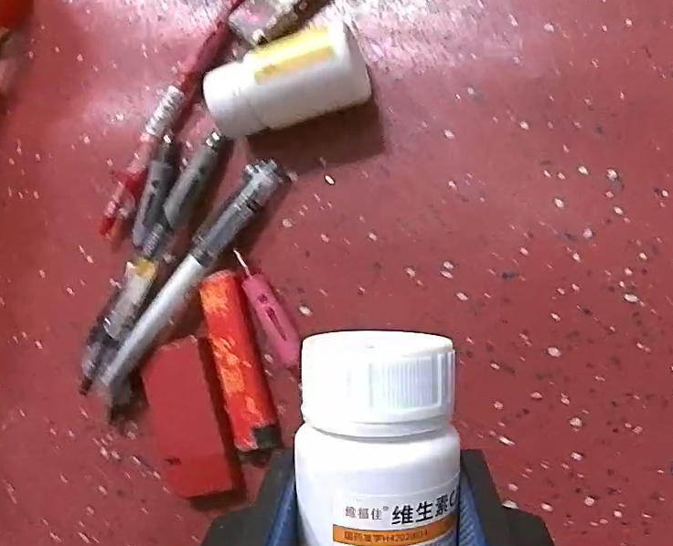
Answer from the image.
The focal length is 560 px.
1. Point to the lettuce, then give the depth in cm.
Not found.
2. Locate the upright white pill bottle with one point.
(379, 474)
